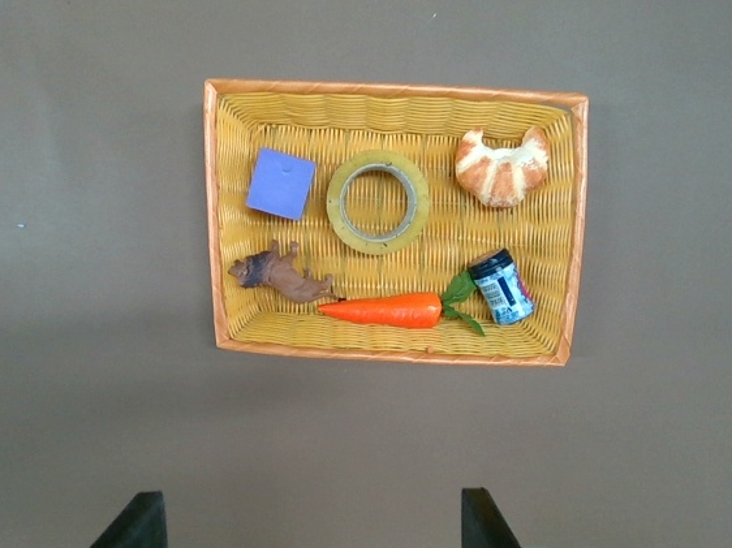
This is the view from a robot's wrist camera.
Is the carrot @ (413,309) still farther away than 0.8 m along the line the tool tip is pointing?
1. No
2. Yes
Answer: 1
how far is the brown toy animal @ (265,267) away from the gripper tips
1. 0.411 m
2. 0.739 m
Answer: 1
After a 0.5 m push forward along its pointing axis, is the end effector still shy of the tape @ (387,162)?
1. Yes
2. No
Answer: 2
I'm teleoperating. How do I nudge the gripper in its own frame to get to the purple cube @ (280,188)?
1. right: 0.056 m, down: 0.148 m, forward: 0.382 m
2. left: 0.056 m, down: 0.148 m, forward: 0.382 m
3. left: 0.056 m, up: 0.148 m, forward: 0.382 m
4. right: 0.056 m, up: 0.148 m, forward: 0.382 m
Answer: 3
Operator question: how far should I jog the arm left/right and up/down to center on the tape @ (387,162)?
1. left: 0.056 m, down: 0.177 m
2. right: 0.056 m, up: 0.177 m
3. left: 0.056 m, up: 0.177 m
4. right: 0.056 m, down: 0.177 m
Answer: 2
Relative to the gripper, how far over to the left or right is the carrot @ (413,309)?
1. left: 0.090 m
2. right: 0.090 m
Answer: 2
